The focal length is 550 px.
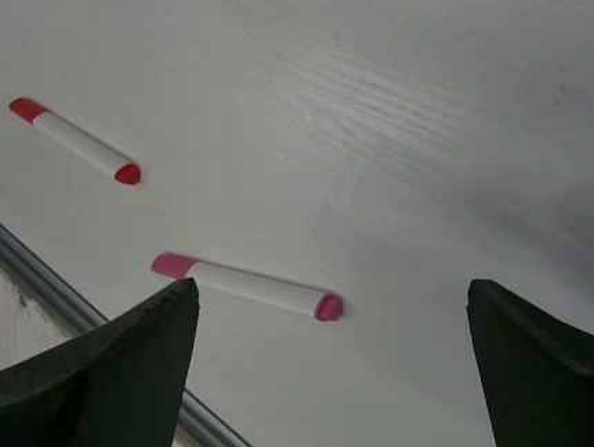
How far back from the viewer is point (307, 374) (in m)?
0.27

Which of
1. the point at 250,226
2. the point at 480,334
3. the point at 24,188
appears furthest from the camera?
the point at 24,188

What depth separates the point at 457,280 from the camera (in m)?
0.21

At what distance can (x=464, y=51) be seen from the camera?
7.15 inches

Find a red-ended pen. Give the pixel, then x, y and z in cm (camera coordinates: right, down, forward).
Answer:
[75, 141], at (-13.2, -4.9, 33.2)

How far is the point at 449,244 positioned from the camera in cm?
20.4

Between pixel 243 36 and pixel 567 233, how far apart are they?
6.17 inches

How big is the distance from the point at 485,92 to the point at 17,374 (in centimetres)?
15.8

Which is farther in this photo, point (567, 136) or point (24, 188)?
point (24, 188)

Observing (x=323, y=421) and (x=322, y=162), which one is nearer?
(x=322, y=162)

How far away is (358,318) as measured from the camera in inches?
9.47

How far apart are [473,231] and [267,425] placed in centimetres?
16.9

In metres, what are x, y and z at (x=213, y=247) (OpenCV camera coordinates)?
(-0.043, 0.012, 0.289)

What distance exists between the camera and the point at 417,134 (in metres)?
0.20

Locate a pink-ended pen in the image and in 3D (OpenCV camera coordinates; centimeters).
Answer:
(249, 285), at (-2.3, 3.1, 27.3)

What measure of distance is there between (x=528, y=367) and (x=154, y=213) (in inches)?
9.77

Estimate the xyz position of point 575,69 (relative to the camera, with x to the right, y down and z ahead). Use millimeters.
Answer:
(87, -48, 161)

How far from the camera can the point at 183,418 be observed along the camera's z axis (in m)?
0.35

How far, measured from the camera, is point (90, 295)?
381mm
